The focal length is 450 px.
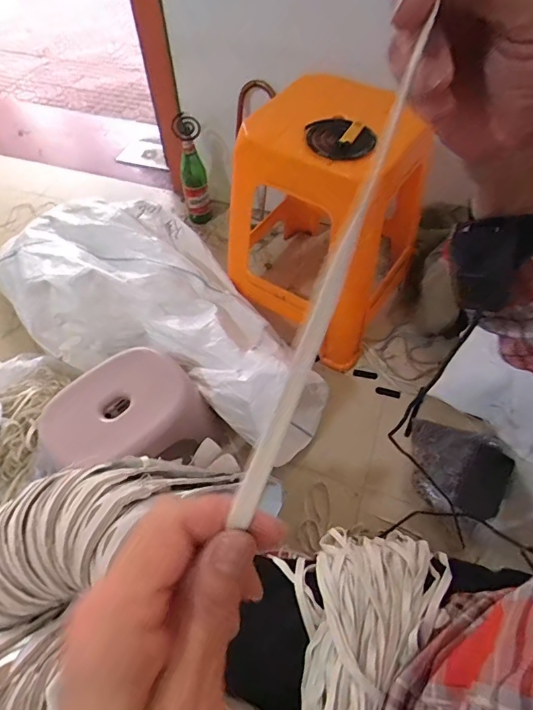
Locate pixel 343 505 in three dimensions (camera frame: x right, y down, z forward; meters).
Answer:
(0.156, 0.305, 0.907)

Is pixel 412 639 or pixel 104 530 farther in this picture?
pixel 104 530

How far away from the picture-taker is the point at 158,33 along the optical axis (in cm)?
107.2

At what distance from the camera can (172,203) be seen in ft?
4.81

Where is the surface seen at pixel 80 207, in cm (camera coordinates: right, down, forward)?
(-46.7, -36.9, 112.2)

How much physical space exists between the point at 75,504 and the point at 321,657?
0.33m

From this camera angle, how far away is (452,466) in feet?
2.93

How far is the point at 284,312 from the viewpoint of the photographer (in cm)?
103.8

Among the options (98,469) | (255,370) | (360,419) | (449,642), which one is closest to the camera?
(449,642)

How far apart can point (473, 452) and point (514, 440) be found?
128 millimetres

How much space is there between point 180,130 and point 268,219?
344 millimetres

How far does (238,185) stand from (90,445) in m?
0.56

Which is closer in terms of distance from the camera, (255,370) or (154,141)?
(255,370)

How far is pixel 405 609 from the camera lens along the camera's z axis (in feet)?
1.38

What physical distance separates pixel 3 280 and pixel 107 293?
0.37m

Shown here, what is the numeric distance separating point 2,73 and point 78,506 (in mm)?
2324

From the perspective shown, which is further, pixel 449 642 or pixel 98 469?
pixel 98 469

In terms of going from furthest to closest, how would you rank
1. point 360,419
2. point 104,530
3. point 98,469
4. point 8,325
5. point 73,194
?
point 73,194, point 8,325, point 360,419, point 98,469, point 104,530

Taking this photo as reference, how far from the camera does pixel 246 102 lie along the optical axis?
1126mm

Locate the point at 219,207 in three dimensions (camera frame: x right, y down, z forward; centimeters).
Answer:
(-14.8, -46.8, 141.7)

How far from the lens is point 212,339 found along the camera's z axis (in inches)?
37.26

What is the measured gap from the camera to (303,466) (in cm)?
93.8

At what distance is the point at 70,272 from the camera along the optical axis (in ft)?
3.17
